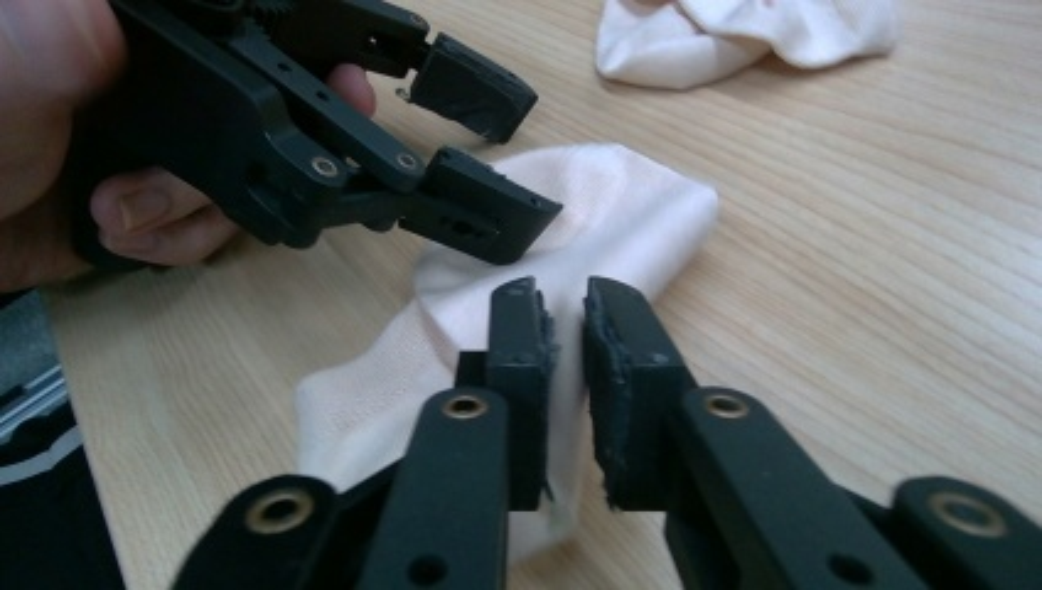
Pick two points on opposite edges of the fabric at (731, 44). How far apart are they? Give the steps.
Physical size ~ 10.9 cm
Edge pixels: (598, 44), (893, 44)
Size in pixels = 893 - 598 = 295 px
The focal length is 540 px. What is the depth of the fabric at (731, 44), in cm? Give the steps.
Depth = focal length * physical size / size in pixels = 540 * 10.9 / 295 = 20.0 cm
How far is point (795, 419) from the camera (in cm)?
12.4
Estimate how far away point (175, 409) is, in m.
0.15
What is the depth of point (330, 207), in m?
0.11
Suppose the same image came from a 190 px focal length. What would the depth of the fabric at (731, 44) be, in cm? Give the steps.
Depth = focal length * physical size / size in pixels = 190 * 10.9 / 295 = 7.0 cm
